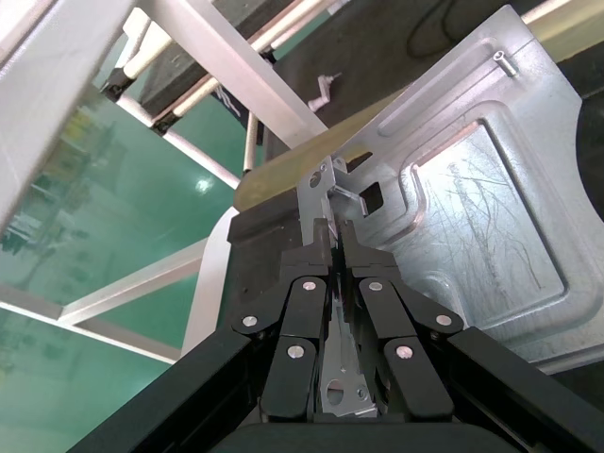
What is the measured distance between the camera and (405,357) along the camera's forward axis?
0.091 meters

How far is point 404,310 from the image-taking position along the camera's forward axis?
4.28 inches

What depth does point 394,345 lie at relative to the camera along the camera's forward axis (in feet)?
0.312

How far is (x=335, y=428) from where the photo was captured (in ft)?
0.227

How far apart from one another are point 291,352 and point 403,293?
0.041m

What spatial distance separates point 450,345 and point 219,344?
0.056 meters

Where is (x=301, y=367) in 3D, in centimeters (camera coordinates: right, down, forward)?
(0.0, 3.1, 8.9)

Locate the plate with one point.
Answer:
(484, 218)

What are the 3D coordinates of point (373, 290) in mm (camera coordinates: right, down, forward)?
(21, 19, 120)

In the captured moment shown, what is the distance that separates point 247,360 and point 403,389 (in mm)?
38

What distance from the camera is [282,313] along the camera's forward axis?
4.44 inches

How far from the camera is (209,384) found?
0.287 ft

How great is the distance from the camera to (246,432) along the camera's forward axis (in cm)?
6.9

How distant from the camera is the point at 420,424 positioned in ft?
0.228
